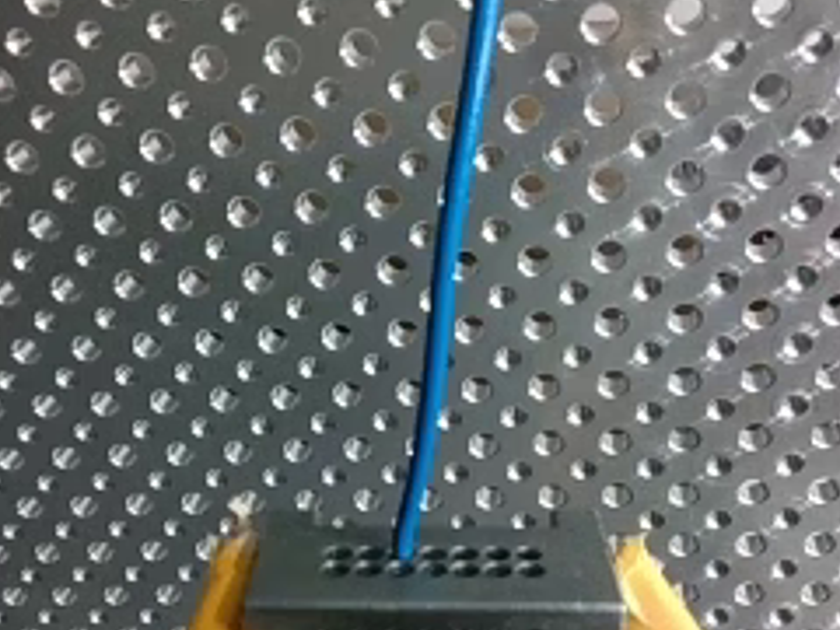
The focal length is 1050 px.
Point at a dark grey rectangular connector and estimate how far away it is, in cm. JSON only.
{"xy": [481, 614], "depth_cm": 11.1}
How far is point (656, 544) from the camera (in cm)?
33.8
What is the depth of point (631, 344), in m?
0.301
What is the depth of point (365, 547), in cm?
12.1
